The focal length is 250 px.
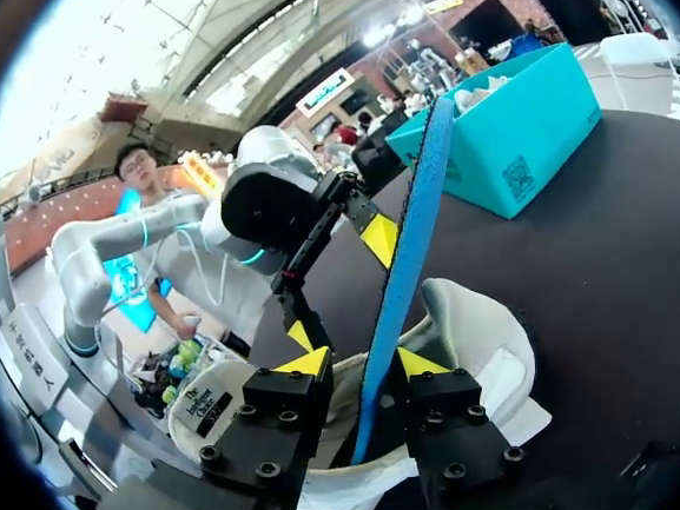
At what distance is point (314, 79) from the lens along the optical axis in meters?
5.872

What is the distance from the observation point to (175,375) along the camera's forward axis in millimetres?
1580

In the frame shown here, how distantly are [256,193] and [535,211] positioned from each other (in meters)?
0.303

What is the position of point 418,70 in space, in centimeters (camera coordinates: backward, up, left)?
(-353.0, 349.2, -138.1)

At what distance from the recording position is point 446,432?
5.7 cm

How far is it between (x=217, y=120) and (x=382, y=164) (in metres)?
6.331

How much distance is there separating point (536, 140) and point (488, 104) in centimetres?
8.4

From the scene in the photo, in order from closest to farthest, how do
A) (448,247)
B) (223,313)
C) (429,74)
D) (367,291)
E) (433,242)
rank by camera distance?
(448,247), (433,242), (367,291), (223,313), (429,74)

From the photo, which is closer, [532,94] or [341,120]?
[532,94]

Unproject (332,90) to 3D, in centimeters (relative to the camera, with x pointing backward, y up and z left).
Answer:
(-601.3, 474.0, 31.0)

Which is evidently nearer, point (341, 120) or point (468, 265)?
point (468, 265)

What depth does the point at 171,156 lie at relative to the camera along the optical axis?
190.21 inches

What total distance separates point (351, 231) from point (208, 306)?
66.3cm

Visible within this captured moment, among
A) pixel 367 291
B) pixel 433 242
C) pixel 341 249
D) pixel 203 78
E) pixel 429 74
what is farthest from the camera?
pixel 203 78

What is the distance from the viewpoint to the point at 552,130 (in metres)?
0.199

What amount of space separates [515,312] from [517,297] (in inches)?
0.66

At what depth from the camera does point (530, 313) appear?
16.0 centimetres

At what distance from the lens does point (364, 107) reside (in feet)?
19.644

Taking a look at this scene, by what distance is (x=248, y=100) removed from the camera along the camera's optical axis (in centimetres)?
591.2

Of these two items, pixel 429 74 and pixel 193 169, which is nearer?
pixel 429 74

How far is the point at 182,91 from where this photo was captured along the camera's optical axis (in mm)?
4241

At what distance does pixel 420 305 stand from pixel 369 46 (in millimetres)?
7896

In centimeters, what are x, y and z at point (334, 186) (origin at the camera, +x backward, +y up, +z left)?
(-21.1, 5.9, 0.6)
